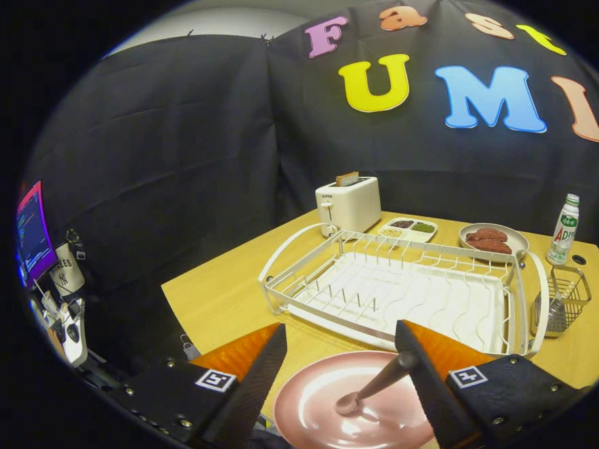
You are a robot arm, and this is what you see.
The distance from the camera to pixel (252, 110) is 39.6 in.
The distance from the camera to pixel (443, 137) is 22.4 in.
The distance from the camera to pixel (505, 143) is 16.2 in.
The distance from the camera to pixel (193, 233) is 37.7 in.
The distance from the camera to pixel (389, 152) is 29.1 in.
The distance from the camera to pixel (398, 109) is 25.4 in.
